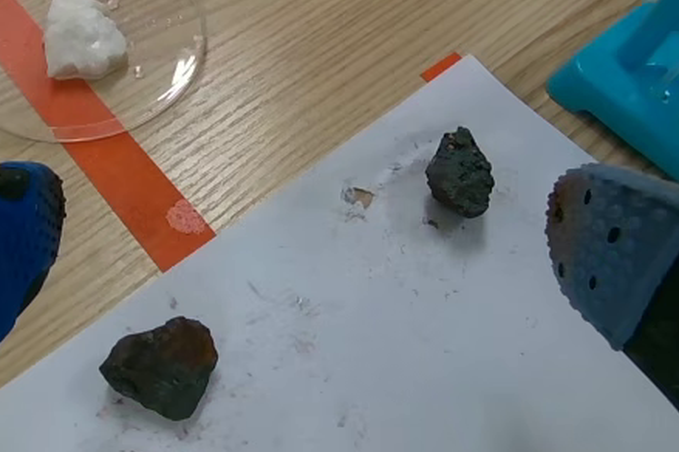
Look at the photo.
Moving sideways at a steady speed, the dark grey rock at [461, 172] would exit the picture quickest by heading which way, left or right? Answer in JSON.
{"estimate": "right"}
Tapping the dark grey rock at [461, 172] on its right side as the camera sees it: will that move the dark grey rock at [461, 172] away from the reddish-brown rock at [161, 367]? Answer in JSON.
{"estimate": "no"}
